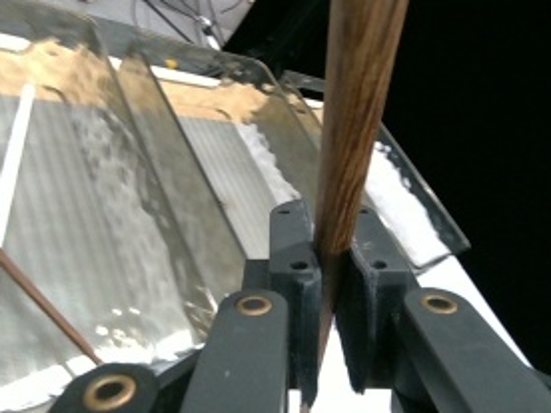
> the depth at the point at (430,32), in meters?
1.238 meters
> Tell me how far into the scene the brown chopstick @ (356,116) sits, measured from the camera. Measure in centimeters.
6.5 centimeters
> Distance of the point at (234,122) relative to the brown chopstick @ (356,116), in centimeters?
44.3 centimeters
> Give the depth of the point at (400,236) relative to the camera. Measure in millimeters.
566 millimeters
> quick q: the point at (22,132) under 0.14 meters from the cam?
no
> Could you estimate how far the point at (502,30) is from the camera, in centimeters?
111.3 centimeters
